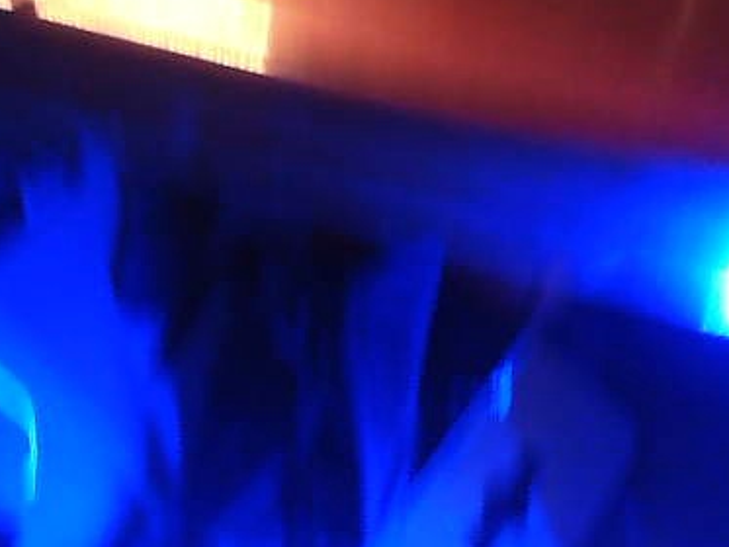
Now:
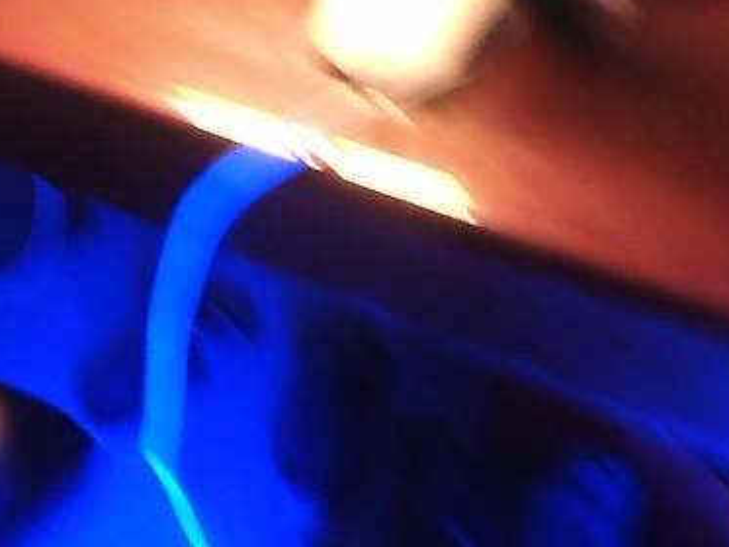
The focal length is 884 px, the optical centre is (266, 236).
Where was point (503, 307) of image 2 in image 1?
[219, 135]
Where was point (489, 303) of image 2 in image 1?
[206, 133]
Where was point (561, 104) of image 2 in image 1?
out of view
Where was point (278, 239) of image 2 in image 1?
out of view
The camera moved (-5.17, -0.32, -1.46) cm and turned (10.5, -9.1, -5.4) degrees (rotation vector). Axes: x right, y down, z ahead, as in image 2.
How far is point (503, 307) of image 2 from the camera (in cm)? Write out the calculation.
Match in image 1: (219, 135)
Lens distortion: small
Without the rotation = (219, 135) rotated by (-10.5, 9.1, 5.4) degrees = (362, 300)
Parallax in x = 362 - 503 = -141 px
Pixels from centre = 362 - 266 = 96 px
Depth = (focal length * move right - pixels from centre * move ahead) / parallax = (884 * (-5.17) - 96 * (-1.46)) / (-141) = (-4570.28 - (-140.16)) / (-141) = -4430.12 / (-141) = 31.4 cm
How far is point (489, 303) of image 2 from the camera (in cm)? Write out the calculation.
Match in image 1: (206, 133)
Lens distortion: small
Without the rotation = (206, 133) rotated by (-10.5, 9.1, 5.4) degrees = (349, 297)
Parallax in x = 349 - 489 = -140 px
Pixels from centre = 349 - 266 = 83 px
Depth = (focal length * move right - pixels from centre * move ahead) / parallax = (884 * (-5.17) - 83 * (-1.46)) / (-140) = (-4570.28 - (-121.18)) / (-140) = -4449.1 / (-140) = 31.8 cm
